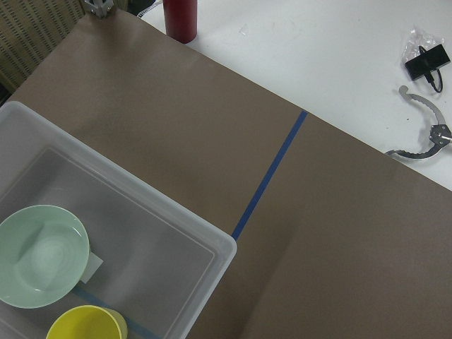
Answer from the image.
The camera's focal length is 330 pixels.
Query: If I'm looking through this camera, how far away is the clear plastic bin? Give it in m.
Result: The clear plastic bin sits about 0.437m away.
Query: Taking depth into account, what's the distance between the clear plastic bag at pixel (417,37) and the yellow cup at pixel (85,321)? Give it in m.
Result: approx 0.834m
